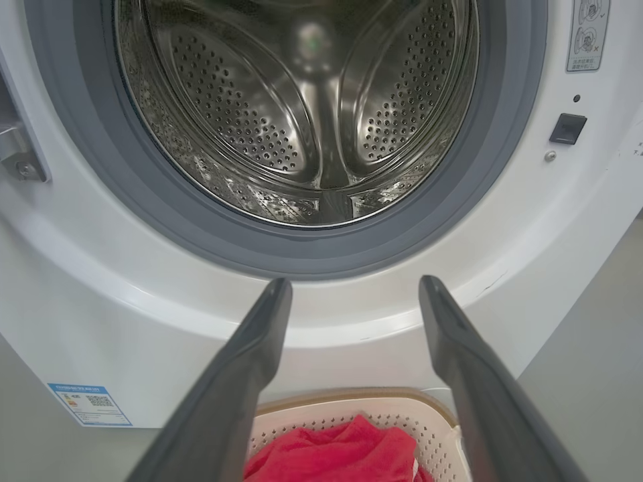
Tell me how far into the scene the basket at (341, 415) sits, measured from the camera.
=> 0.415m
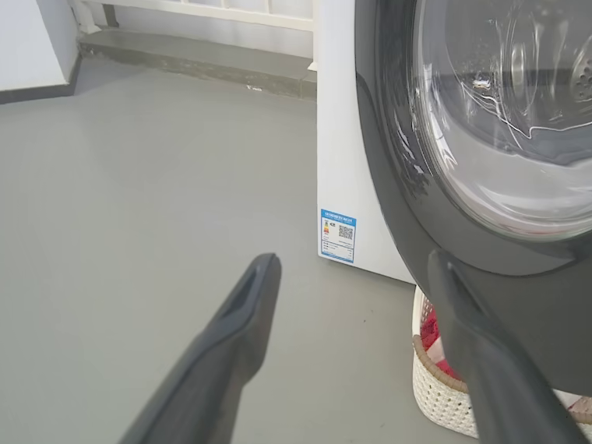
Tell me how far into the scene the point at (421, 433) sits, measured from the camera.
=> 0.502m
